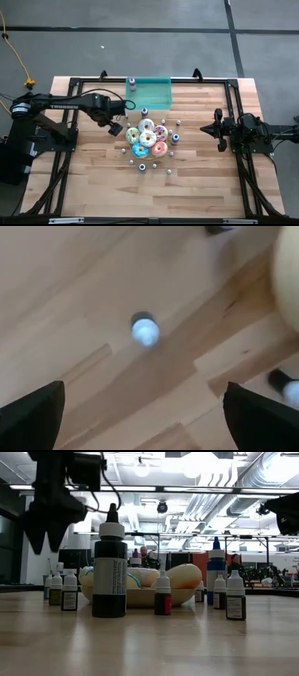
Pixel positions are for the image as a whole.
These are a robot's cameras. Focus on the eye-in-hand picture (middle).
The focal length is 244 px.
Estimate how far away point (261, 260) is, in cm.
17.4
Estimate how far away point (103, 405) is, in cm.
21.4
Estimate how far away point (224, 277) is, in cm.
17.8
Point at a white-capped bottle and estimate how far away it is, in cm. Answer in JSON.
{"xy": [145, 332], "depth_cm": 15.1}
